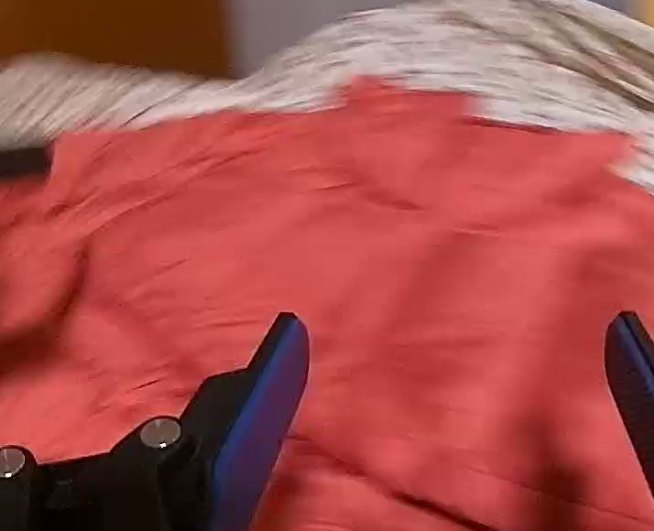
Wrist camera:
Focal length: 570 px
Measured in 3D, the distance from the spot at pixel 648,4 to the spot at pixel 93,416 is 96 cm.
The spot at pixel 101,233 lies at roughly 29 cm from the camera.
With the spot at pixel 131,239 set to zero depth, the spot at pixel 648,4 sits at 46 cm.
By my estimate, the spot at pixel 93,416 is 19 cm from the camera.
The z-distance from the camera to the spot at pixel 419,386 is 19 cm.
In this image, the depth of the spot at pixel 321,258 is roughly 27 cm.
The segment joining the spot at pixel 321,258 and the spot at pixel 101,233 has a length of 13 cm.
Between the spot at pixel 514,92 and the spot at pixel 131,239, the distance is 53 cm.
